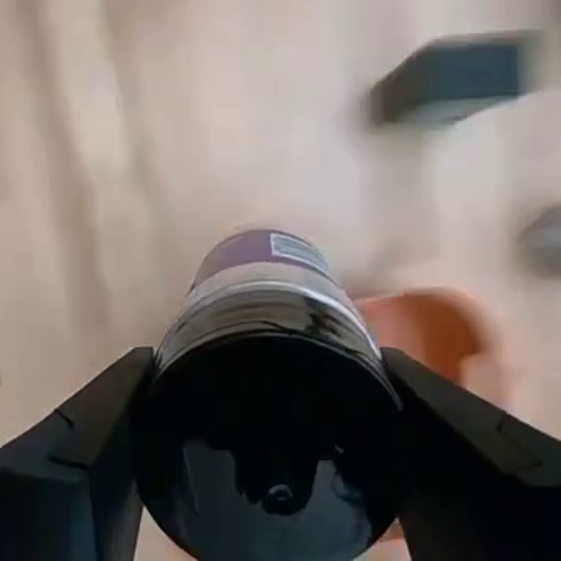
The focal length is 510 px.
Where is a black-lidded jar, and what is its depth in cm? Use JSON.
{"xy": [269, 445], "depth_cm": 7.8}
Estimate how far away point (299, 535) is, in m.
0.080
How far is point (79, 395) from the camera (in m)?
0.081
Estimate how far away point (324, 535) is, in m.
0.080
